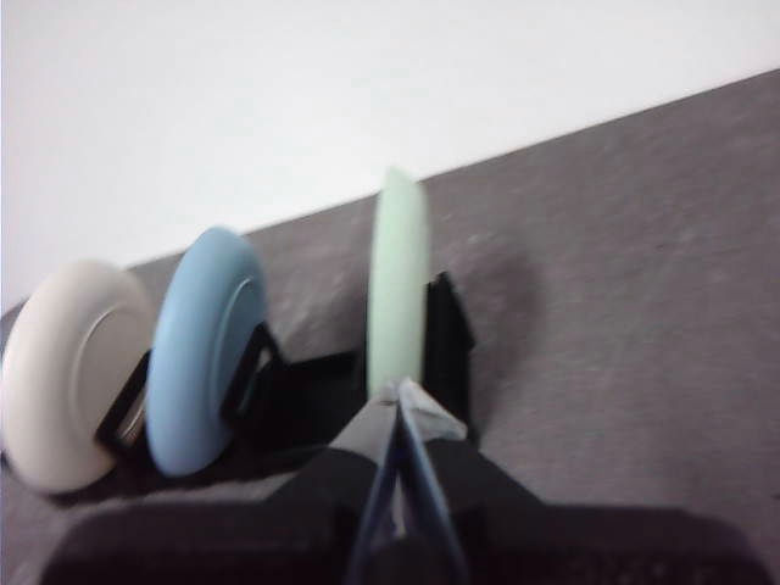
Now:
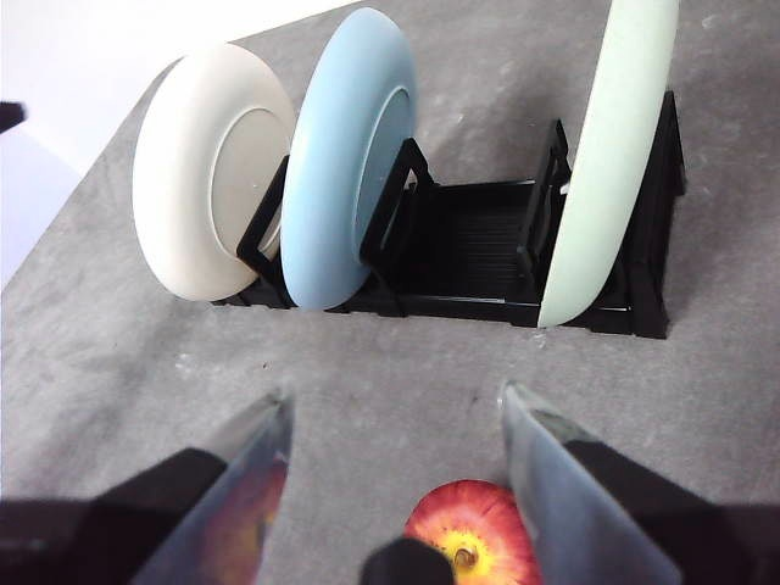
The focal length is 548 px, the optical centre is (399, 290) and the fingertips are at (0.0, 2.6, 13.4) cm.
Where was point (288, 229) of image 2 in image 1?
[154, 391]
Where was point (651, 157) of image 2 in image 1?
[429, 303]
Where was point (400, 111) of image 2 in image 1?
[252, 298]
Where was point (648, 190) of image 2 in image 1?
[437, 331]
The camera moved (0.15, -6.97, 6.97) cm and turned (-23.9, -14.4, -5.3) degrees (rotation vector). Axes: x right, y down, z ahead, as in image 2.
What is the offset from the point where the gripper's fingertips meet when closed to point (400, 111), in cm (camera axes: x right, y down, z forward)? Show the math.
Same point in image 1: (252, 298)
Lens distortion: small
Corrected for the turn = (252, 298) rotated by (23.9, 14.4, 5.3) degrees = (399, 52)
Shift in y = 52 - 111 = -59 px
Pixels from centre = 52 - 290 = -238 px
Depth = (focal length * move down - pixels from centre * move ahead) / shift = (548 * (-6.97) - (-238) * 6.97) / (-59) = (-3819.56 - (-1658.86)) / (-59) = -2160.7 / (-59) = 36.6 cm
Right of the camera = (x - centre x) * depth / focal length = (400 - 399) * 36.6 / 548 = 0.1 cm
Down from the camera = (y - centre y) * depth / focal length = (111 - 290) * 36.6 / 548 = -12.0 cm
From the fingertips = (right, down, depth) - fingertips = (0.1, -12.0, 36.6) - (0.0, 2.6, 13.4) = (0.1, -14.6, 23.2) cm
Between the fingers? no
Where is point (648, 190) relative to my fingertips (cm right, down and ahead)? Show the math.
Same point in image 1: (437, 331)
Lens distortion: small
Corrected for the turn = (437, 331) rotated by (23.9, 14.4, 5.3) degrees = (597, 100)
Shift in y = 100 - 190 = -90 px
Pixels from centre = 100 - 290 = -190 px
Depth = (focal length * move down - pixels from centre * move ahead) / shift = (548 * (-6.97) - (-190) * 6.97) / (-90) = (-3819.56 - (-1324.3)) / (-90) = -2495.26 / (-90) = 27.7 cm
Right of the camera = (x - centre x) * depth / focal length = (648 - 399) * 27.7 / 548 = 12.6 cm
Down from the camera = (y - centre y) * depth / focal length = (190 - 290) * 27.7 / 548 = -5.1 cm
From the fingertips = (right, down, depth) - fingertips = (12.6, -5.1, 27.7) - (0.0, 2.6, 13.4) = (12.6, -7.7, 14.3) cm
Between the fingers? no
